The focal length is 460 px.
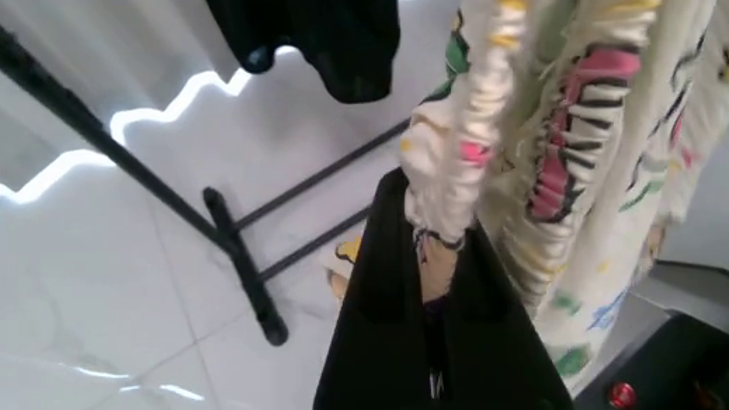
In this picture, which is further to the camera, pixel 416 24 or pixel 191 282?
pixel 416 24

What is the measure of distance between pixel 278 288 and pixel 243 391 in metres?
0.192

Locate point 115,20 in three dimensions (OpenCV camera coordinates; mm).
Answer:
(-602, -447, 1094)

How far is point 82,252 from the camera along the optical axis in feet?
3.328

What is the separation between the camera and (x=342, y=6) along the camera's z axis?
1.975ft

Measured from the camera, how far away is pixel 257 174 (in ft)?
3.416

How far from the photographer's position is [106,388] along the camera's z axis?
86.6 centimetres

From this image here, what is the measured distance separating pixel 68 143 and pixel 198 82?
36.1 cm

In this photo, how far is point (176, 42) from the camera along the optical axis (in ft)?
3.960

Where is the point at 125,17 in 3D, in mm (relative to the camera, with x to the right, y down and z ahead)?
(-582, -457, 1100)

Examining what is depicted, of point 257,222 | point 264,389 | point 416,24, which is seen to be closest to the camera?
point 264,389

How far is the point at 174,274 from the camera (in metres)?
0.952

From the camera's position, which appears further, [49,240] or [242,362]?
[49,240]

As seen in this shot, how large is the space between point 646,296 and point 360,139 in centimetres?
66.0

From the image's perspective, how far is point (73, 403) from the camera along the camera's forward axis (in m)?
0.862

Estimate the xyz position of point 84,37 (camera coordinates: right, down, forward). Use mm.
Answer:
(-676, -406, 1094)

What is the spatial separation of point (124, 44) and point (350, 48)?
0.782 meters

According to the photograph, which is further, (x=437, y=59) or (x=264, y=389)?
(x=437, y=59)

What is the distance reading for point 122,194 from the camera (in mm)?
1075

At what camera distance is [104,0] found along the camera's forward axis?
1.052 meters

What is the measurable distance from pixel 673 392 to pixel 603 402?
8.6 cm

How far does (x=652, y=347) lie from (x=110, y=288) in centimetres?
97.3

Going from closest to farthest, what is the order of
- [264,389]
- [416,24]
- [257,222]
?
[264,389] < [257,222] < [416,24]
